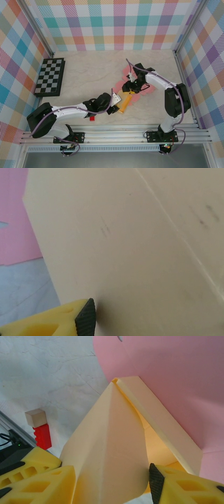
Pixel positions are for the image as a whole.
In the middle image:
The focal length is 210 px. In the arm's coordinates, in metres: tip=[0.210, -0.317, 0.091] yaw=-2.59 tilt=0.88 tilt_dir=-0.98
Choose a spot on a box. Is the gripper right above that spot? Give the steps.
Box: at (174, 236)
Spot straight below the gripper: (141, 310)
Offset right in the image ≈ 0.013 m
Offset up in the image ≈ 0.019 m
Image right, in the arm's axes = (cos(yaw), sin(yaw)) = (cos(-2.59), sin(-2.59)) = (-0.852, -0.524)
Image up, in the arm's axes = (-sin(yaw), cos(yaw)) = (0.524, -0.852)
Move = offset right · image right + offset up · image up = 0.013 · (-0.852, -0.524) + 0.019 · (0.524, -0.852) = (-0.001, -0.023) m
Goal = tip + move = (0.210, -0.317) + (-0.001, -0.023) = (0.209, -0.340) m
Distance to move = √((-0.001)² + (-0.023)²) = 0.023 m
Lined up (within 0.02 m)? 0.023 ≥ 0.02, so no
